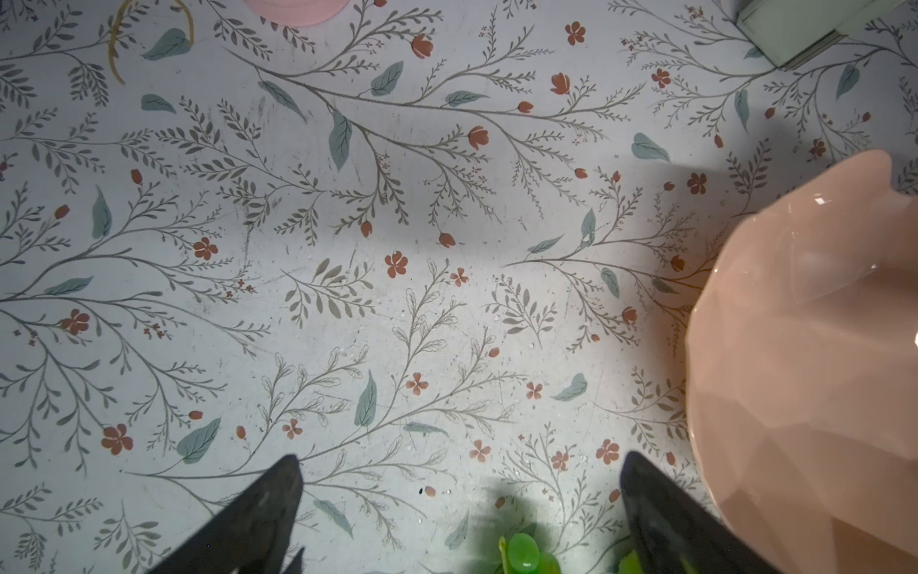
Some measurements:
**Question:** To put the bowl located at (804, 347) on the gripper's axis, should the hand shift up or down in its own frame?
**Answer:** Move the gripper down.

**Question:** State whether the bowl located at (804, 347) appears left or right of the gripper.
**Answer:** It's right for the bowl located at (804, 347).

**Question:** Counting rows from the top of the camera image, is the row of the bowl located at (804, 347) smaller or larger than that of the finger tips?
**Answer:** The row number is smaller for the bowl located at (804, 347).

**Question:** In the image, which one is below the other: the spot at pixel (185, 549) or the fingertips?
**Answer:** The spot at pixel (185, 549) appears below the fingertips in the image.

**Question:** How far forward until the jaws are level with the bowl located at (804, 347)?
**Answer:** Around 132 mm to go.

